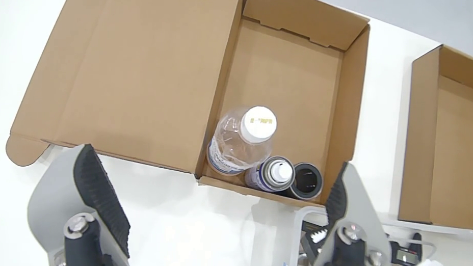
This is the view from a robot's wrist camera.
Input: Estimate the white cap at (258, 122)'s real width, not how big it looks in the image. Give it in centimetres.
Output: 3.1 centimeters.
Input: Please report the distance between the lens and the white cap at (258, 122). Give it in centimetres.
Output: 21.2 centimeters.
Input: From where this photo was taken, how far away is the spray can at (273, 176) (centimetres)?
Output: 30.0 centimeters.
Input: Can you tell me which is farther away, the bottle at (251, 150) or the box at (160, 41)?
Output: The box.
